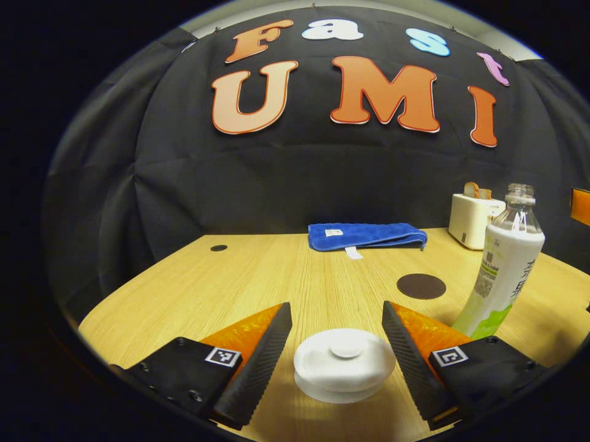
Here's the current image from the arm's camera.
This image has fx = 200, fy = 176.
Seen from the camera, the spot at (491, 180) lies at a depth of 0.446 m.
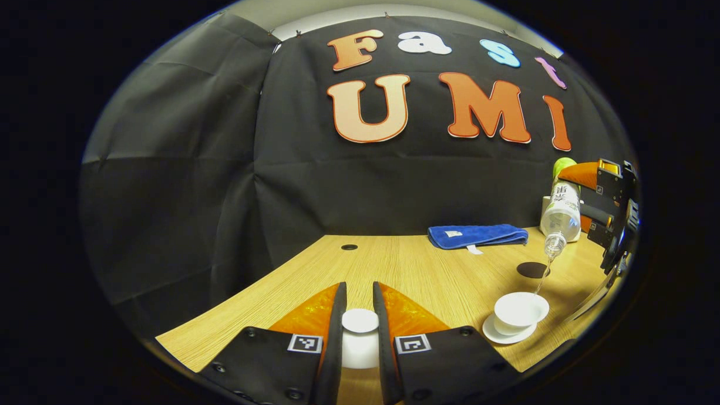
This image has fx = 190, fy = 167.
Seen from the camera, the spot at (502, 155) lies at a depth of 0.530 m.
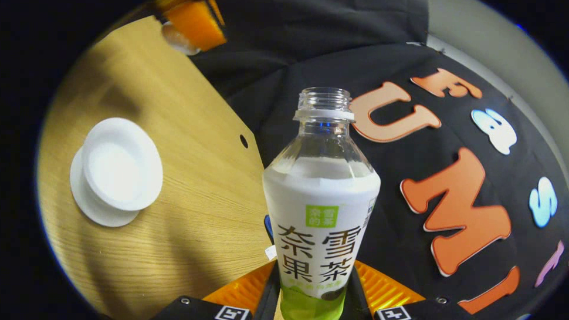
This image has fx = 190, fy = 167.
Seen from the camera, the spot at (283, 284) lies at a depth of 0.099 m.
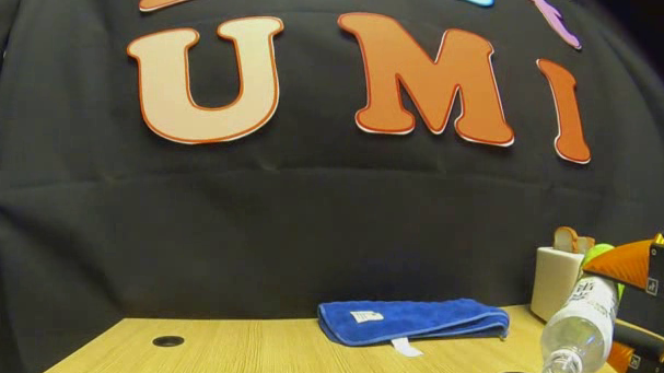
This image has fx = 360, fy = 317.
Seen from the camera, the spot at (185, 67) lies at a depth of 0.655 m.
